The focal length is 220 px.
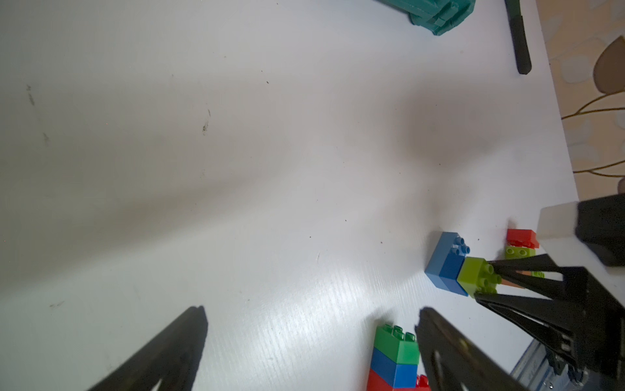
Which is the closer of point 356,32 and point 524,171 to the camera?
point 356,32

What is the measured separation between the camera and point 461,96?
1.129 feet

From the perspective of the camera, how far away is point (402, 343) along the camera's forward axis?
210 millimetres

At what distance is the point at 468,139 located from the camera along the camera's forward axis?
0.342 meters

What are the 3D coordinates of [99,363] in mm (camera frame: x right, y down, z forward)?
(-135, 101, 139)

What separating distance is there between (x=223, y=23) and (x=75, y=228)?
0.602ft

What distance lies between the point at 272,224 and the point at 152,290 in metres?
0.096

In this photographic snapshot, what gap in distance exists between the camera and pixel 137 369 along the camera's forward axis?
0.062 meters

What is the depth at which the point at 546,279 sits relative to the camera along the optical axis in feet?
0.664

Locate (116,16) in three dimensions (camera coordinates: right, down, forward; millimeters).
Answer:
(-141, -121, 158)

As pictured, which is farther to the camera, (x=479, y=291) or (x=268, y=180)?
(x=479, y=291)

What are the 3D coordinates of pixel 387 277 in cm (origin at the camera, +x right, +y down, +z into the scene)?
(8.7, 8.8, 24.8)

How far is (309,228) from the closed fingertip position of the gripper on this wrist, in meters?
0.117

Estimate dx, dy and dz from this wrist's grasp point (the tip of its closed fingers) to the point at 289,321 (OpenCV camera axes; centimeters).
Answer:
(-1.9, 5.5, 10.0)

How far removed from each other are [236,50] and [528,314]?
1.118 ft

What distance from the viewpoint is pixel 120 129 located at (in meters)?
0.153

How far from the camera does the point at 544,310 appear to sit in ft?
0.610

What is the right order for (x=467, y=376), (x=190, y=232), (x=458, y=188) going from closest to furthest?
(x=467, y=376)
(x=190, y=232)
(x=458, y=188)

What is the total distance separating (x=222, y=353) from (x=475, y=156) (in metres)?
0.415

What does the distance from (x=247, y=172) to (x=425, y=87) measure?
0.900ft

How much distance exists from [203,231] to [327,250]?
0.113 metres

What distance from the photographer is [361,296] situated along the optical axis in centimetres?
23.1

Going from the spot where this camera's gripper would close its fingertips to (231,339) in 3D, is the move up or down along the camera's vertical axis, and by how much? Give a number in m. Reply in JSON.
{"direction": "down", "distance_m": 0.057}

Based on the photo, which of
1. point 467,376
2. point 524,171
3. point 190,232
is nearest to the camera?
point 467,376

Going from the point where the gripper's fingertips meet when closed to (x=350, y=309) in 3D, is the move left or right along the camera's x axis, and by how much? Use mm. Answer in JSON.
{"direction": "right", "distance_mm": 40}

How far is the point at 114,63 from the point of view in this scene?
0.154 metres

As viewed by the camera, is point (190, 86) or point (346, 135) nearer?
point (190, 86)
